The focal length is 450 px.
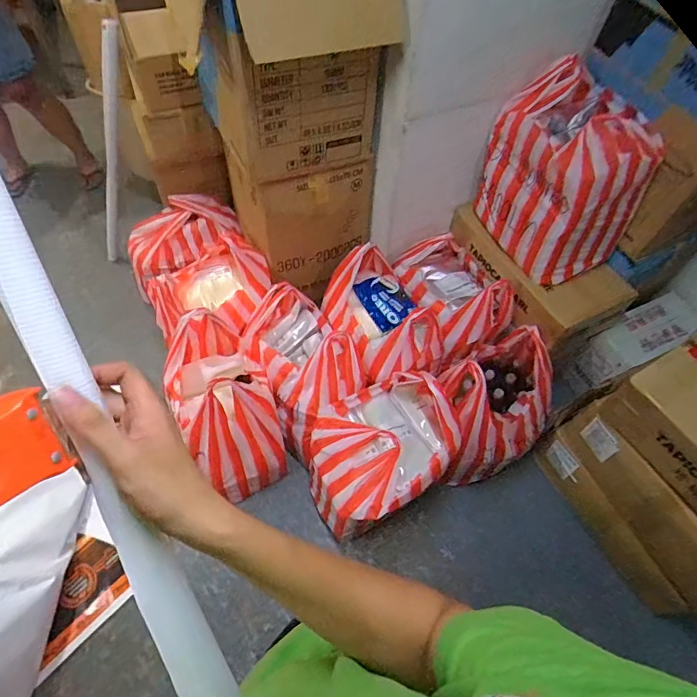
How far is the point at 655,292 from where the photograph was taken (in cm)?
193.3

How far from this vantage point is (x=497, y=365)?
4.849 feet

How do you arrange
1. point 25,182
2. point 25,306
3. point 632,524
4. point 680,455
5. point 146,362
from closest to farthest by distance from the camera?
1. point 25,306
2. point 680,455
3. point 632,524
4. point 146,362
5. point 25,182

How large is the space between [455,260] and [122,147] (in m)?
1.58

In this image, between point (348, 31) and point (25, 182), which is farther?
point (25, 182)

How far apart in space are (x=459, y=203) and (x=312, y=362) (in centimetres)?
74.0

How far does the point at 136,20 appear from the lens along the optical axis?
4.352 ft

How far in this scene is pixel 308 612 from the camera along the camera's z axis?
1.169 feet

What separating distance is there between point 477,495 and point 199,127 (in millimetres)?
1567

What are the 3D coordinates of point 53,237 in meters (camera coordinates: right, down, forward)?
(-1.367, -0.514, 2.094)

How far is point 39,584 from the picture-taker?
4.088 feet

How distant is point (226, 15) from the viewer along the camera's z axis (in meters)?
0.95

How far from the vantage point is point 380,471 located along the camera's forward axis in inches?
46.13

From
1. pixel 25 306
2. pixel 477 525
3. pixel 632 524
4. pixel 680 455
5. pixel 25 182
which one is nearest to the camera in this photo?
pixel 25 306

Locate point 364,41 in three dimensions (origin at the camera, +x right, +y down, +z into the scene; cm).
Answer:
(4.0, -76.1, 111.9)

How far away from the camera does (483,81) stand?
3.903 ft

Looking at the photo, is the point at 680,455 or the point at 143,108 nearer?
the point at 680,455

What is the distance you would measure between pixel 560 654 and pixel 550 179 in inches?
44.65

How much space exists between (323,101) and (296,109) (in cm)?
7.4

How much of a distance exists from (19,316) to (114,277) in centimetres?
183.5

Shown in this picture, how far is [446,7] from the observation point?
108.7 cm

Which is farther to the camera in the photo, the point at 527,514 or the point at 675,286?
the point at 675,286

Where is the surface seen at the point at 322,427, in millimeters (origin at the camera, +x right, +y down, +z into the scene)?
(-70, 217, 1236)
